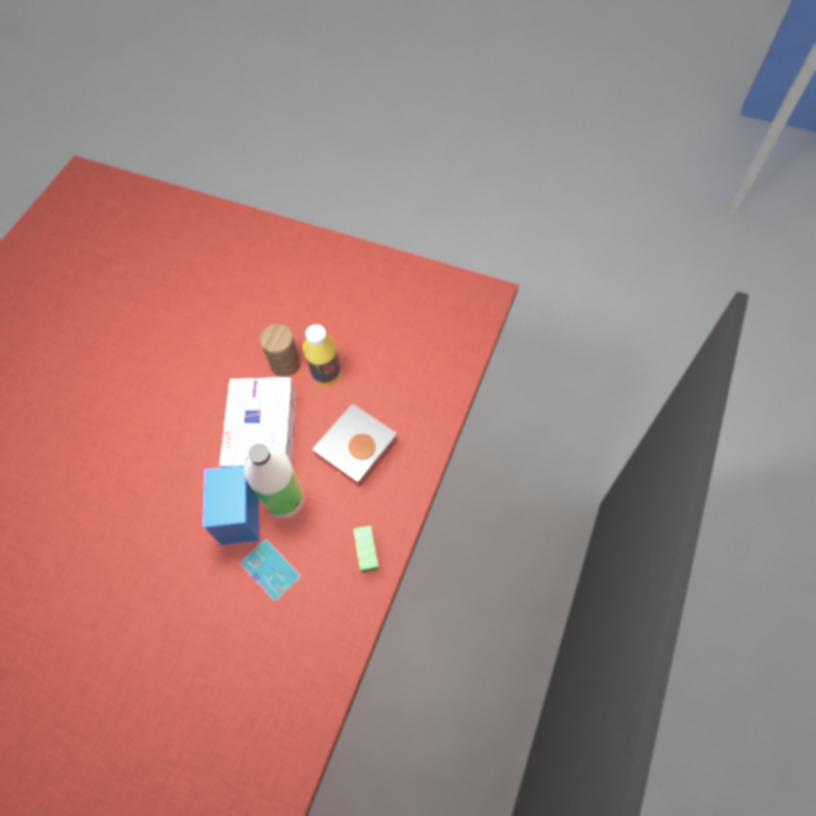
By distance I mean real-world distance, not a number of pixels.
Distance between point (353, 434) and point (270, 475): 19.6 cm
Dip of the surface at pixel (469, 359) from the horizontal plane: 0°
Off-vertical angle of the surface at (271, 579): 90°
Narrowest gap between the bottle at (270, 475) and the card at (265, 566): 3.9 cm
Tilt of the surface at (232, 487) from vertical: 90°
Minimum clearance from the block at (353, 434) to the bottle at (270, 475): 5.4 cm
